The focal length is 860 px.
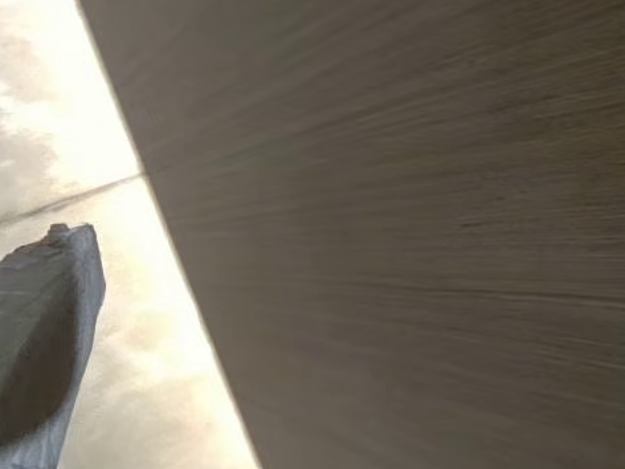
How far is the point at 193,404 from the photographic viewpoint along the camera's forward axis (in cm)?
56.1

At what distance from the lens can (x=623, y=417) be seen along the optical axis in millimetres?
141

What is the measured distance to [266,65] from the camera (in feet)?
0.697

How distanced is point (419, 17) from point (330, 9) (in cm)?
3.0

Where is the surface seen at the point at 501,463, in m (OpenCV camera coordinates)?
(0.041, 0.049, 0.179)

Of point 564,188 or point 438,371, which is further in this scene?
point 438,371

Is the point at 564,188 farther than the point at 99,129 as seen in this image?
No

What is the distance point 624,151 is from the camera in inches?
4.85

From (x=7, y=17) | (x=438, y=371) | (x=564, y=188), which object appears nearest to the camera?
(x=564, y=188)

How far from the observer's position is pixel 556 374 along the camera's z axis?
0.153 metres

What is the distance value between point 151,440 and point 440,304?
0.409m

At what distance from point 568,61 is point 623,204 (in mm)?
23

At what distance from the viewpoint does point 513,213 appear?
0.149 m

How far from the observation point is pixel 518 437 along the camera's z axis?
169mm

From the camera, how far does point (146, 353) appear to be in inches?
21.52

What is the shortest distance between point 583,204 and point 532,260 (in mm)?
18

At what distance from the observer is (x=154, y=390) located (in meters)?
0.548

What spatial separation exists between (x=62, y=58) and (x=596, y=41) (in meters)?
0.455

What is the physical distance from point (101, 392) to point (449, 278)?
410 millimetres

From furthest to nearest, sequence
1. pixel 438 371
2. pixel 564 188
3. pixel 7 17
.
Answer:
1. pixel 7 17
2. pixel 438 371
3. pixel 564 188

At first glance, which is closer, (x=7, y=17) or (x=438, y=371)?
(x=438, y=371)

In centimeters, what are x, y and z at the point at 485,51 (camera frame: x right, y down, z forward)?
(2.9, -3.0, 14.3)

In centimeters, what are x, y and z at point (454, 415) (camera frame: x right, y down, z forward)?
(3.2, 4.1, 18.8)
